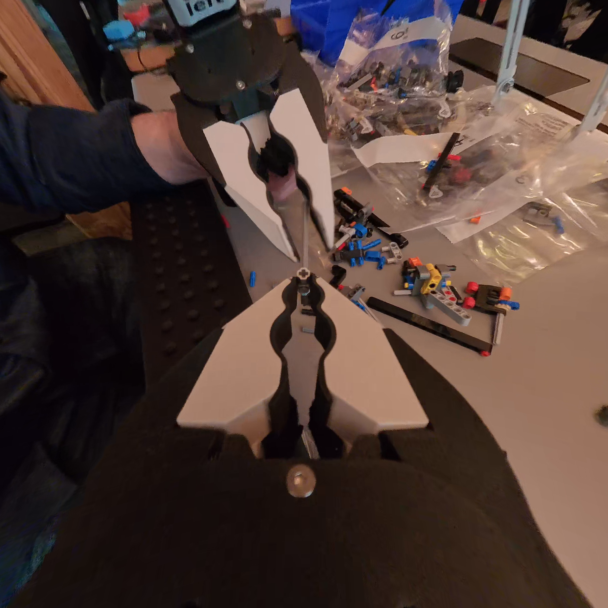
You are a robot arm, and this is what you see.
Measured in 3D, the distance from pixel (67,209) to the connector at (303,273) is 37.9 cm.
Measured point to point, the axle at (305,230) and pixel (190,161) are 19.0 cm apart.
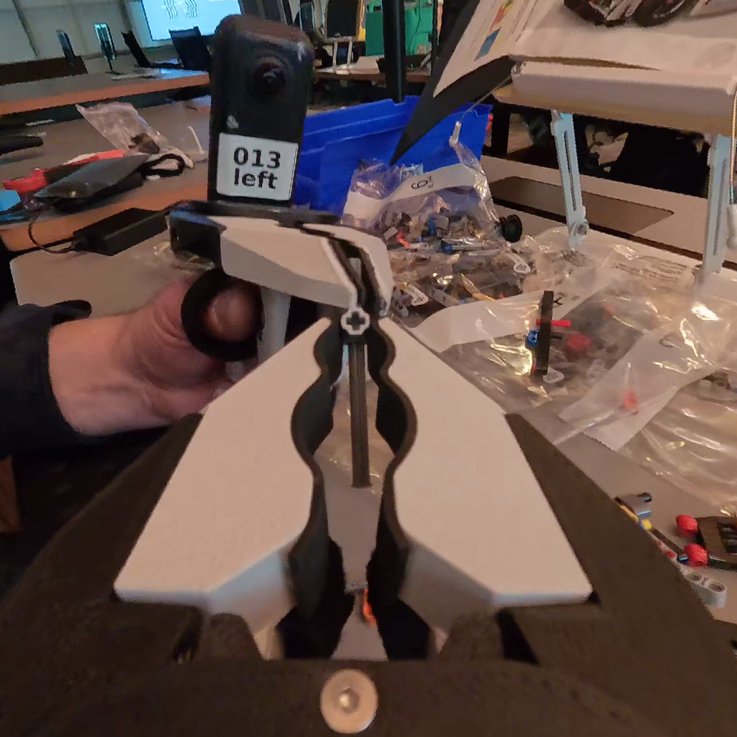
Measured in 3D, the distance from the dark axle at (358,414) to pixel (222,483) is 5.9 cm.
Measured point to point, pixel (83,258) and pixel (47,511) are 46.6 cm apart.
